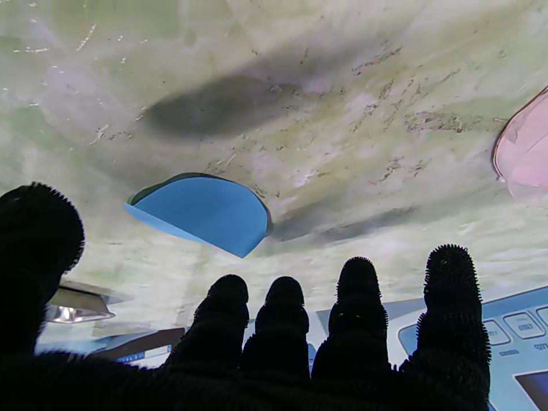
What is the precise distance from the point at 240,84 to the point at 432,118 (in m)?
0.069

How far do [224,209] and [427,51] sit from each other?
110 mm

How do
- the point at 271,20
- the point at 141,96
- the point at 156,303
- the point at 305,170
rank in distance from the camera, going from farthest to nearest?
1. the point at 156,303
2. the point at 305,170
3. the point at 141,96
4. the point at 271,20

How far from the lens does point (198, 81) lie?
3.92 inches

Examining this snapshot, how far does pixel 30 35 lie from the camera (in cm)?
8.7

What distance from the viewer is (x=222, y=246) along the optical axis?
0.187m

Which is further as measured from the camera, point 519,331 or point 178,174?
point 519,331

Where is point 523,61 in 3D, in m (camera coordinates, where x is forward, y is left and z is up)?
(0.092, -0.075, 0.043)

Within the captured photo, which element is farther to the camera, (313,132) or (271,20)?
(313,132)

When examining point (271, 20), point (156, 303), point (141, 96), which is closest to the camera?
point (271, 20)

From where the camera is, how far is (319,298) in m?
0.297

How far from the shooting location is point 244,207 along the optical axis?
16.1cm

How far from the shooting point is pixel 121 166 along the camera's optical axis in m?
0.135

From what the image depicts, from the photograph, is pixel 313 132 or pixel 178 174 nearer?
pixel 313 132

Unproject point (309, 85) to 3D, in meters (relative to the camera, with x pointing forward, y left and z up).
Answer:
(0.100, -0.012, 0.039)

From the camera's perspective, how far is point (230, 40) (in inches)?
3.48

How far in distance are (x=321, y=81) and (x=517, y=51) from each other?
0.057 m

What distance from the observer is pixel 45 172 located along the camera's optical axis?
0.139 meters

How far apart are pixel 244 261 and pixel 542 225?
0.180 meters

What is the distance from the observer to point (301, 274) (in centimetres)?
24.0

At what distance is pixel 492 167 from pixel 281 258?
0.432 ft

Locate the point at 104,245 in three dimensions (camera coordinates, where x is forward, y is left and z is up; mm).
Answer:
(202, 110, -26)

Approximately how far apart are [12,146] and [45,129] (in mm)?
21
